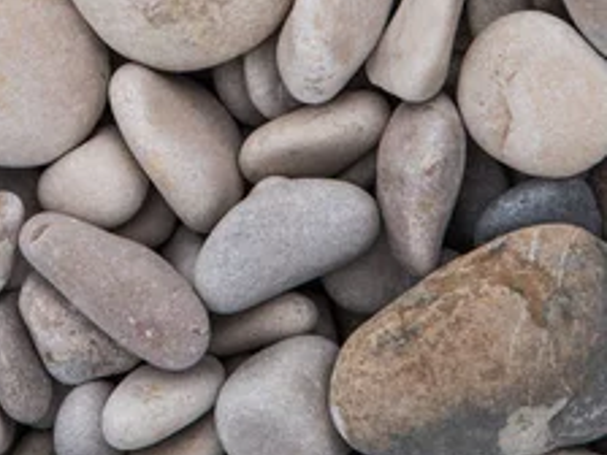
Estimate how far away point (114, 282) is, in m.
0.74
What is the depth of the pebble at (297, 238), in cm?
74.2
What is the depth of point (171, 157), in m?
0.76
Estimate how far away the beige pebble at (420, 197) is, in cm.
74.2
